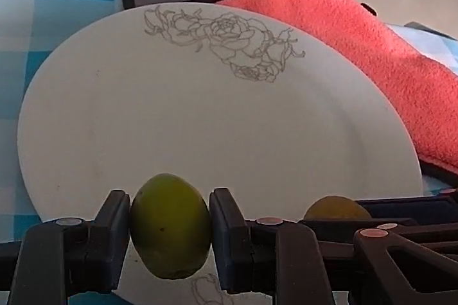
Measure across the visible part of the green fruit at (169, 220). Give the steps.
True size ≈ 3.2 cm
Edge pixels: (167, 174), (173, 279)
Apparent size = √((173 - 167)² + (279 - 174)²) = 105 px
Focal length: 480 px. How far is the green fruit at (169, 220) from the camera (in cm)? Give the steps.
Distance = focal length · true size / apparent size = 480 · 3.2 / 105 = 14.6 cm
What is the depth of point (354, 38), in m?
0.30
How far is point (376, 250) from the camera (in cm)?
8.4
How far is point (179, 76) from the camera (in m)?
0.27
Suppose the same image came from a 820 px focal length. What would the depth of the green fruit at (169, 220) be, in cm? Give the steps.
Distance = focal length · true size / apparent size = 820 · 3.2 / 105 = 25.0 cm
